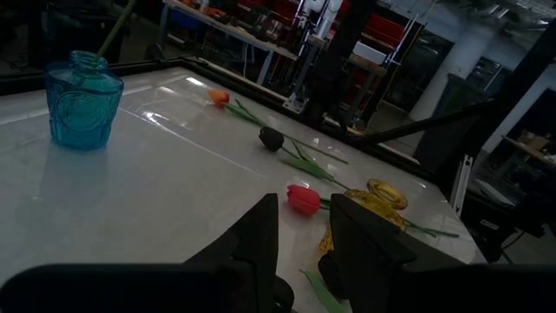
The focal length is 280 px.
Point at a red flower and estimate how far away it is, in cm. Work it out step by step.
Pixel: (304, 198)
Opposite edges: (287, 195), (319, 206)
Size in pixels = √((319 - 287)² + (206 - 195)²) = 34 px
True size ≈ 4.5 cm
Depth = focal length · true size / size in pixels = 280 · 4.5 / 34 = 37.1 cm
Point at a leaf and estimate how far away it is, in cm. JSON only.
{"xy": [315, 282], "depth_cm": 27.9}
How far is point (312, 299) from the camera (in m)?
0.266
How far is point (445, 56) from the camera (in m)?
4.105
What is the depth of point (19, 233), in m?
0.211
